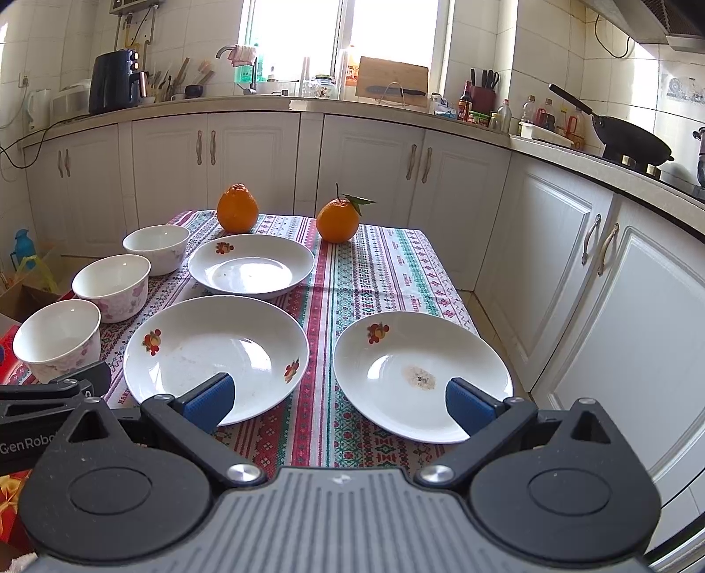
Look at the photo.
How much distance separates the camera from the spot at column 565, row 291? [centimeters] 78.9
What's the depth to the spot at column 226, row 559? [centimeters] 3.5
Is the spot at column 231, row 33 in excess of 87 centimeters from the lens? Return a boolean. True
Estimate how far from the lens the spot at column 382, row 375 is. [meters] 0.331
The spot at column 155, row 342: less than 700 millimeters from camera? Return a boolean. True
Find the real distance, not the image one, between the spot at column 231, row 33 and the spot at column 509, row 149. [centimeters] 150.2
